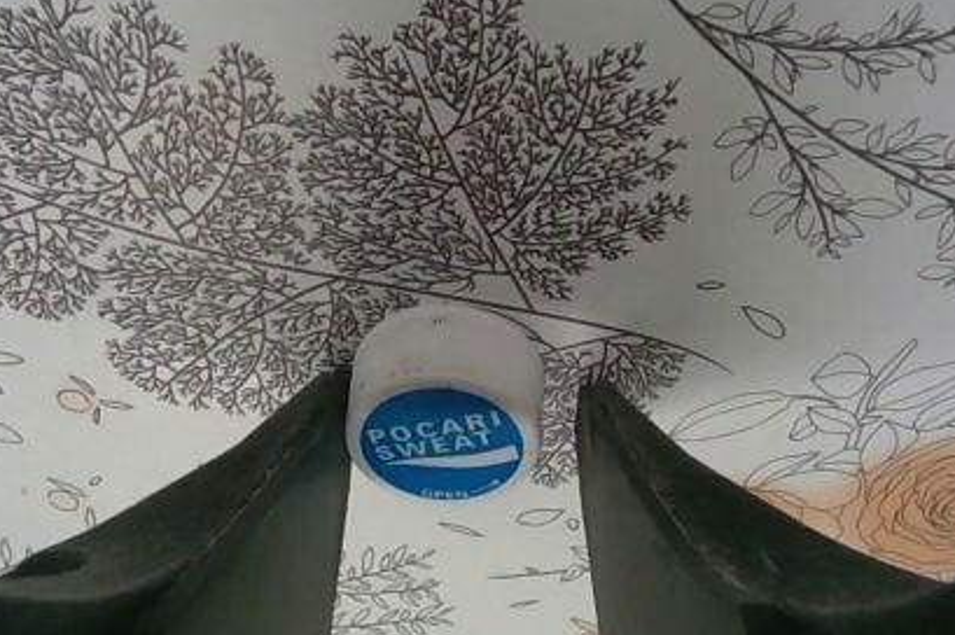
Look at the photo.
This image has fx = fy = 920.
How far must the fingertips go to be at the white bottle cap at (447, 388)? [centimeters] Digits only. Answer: 2.2
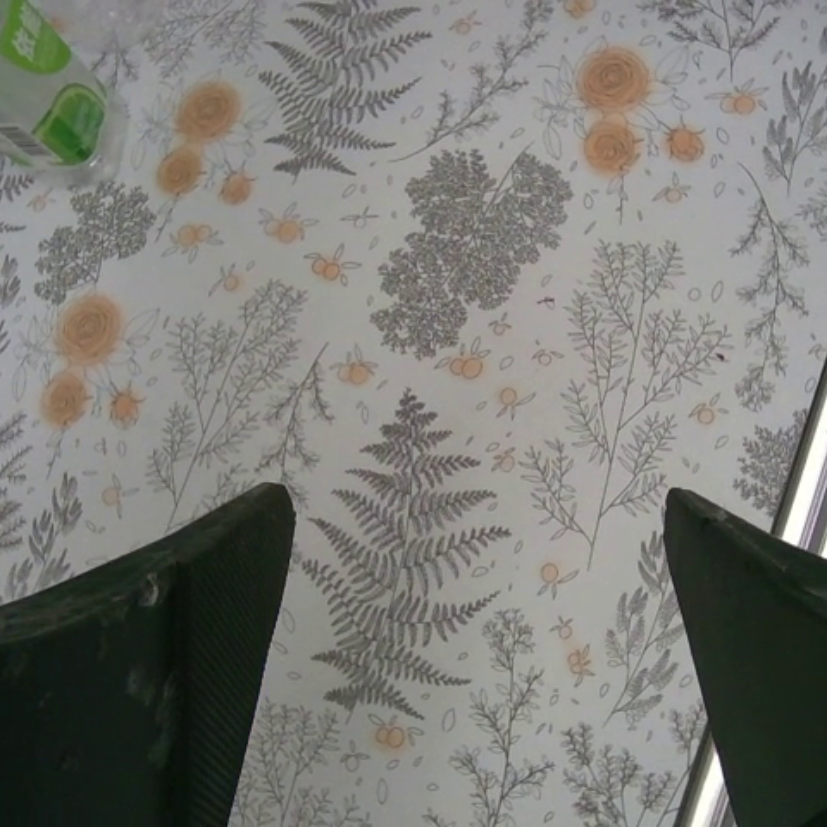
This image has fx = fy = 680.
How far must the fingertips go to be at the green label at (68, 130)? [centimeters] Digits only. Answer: 35.0
